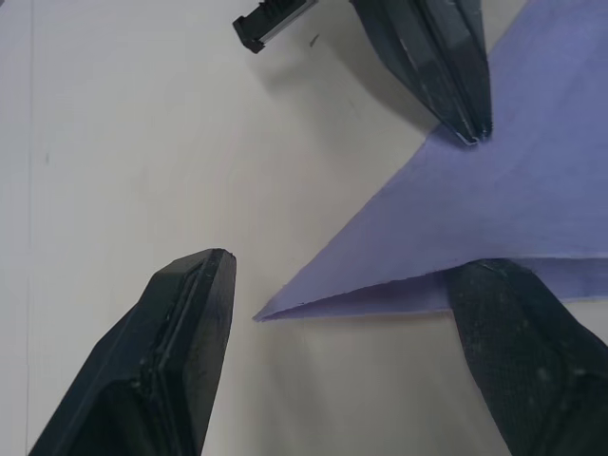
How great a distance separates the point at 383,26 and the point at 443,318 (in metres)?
0.088

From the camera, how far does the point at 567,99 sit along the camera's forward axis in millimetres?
107

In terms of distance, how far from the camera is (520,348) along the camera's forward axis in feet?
0.214

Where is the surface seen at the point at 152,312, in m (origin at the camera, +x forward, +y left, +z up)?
(0.064, 0.026, -0.015)

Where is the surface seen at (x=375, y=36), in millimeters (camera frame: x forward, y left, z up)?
(118, -23, 60)

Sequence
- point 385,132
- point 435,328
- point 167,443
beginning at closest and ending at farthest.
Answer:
point 167,443 → point 435,328 → point 385,132

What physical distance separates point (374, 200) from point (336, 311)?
0.123ft

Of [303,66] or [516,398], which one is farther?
[303,66]

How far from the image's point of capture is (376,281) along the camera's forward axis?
0.102 meters

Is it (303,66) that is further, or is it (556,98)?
(303,66)

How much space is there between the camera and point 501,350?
7.1cm

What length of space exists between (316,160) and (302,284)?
0.175 ft

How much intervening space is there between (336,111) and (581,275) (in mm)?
100

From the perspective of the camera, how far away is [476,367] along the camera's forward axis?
0.081 m

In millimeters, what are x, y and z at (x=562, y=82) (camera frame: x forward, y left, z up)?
(109, -77, 43)

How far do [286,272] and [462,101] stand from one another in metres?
0.076

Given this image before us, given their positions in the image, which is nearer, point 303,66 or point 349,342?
point 349,342

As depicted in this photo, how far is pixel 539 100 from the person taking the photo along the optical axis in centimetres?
11.1

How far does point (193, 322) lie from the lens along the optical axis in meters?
0.065

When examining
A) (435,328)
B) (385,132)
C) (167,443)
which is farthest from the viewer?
(385,132)

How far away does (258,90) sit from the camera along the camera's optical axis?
17.7cm

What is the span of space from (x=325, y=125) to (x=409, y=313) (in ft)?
0.277

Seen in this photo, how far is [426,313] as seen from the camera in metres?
0.098
